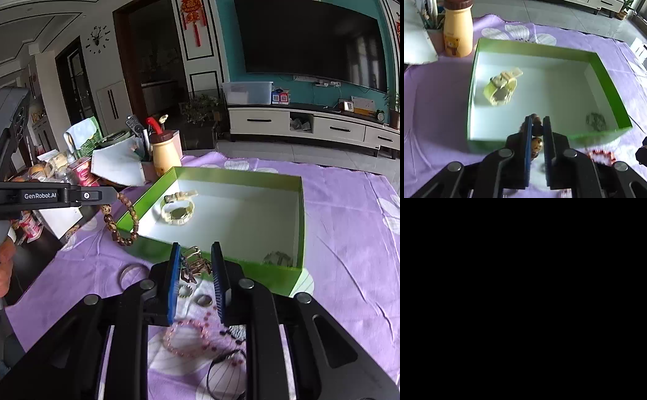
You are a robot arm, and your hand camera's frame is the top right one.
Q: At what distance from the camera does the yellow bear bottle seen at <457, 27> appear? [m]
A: 0.298
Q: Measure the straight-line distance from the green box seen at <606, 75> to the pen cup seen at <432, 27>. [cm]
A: 41.1
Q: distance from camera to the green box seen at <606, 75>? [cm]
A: 33.1
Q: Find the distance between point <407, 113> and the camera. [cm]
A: 25.2
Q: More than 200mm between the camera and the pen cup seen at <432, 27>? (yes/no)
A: Yes.
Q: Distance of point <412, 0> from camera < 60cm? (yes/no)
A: Yes.
